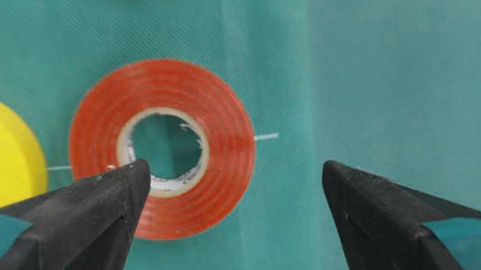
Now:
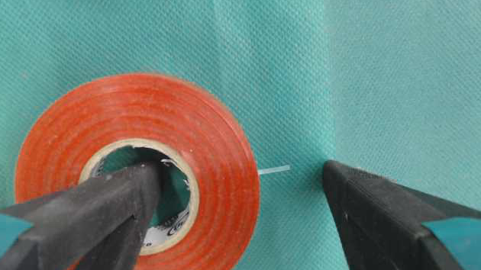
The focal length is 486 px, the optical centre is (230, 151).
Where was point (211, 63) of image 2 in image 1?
[218, 53]
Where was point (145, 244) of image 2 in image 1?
[166, 189]
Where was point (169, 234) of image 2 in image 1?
[184, 183]
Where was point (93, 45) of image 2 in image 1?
[129, 37]
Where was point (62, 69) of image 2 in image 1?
[105, 56]
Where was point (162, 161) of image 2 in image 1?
[180, 125]
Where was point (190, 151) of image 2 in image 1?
[203, 117]
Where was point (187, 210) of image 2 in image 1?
[198, 165]
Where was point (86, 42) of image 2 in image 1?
[124, 35]
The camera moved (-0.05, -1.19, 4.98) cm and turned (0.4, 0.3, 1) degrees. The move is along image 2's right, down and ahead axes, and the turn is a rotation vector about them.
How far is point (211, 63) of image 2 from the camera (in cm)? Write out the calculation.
Same point in image 1: (218, 53)
Lens distortion: small
Without the rotation = (218, 53) rotated by (-0.4, -0.3, -1) degrees = (214, 57)
Disparity in y = 57 - 63 = -6 px, too small to triangulate
Depth by eye ≈ 16.1 cm
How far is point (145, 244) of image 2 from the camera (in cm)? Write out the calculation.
Same point in image 1: (166, 189)
Lens distortion: small
Without the rotation = (166, 189) rotated by (-0.4, -0.3, -1) degrees = (164, 194)
Disparity in y = 194 - 244 = -50 px
Pixels from centre = 194 - 151 = 43 px
Depth = (focal length × move down - pixels from centre × move ahead) / disparity = (486 × (-1.19) - 43 × 4.98) / (-50) = (-578.34 - 214.14) / (-50) = -792.48 / (-50) = 15.8 cm
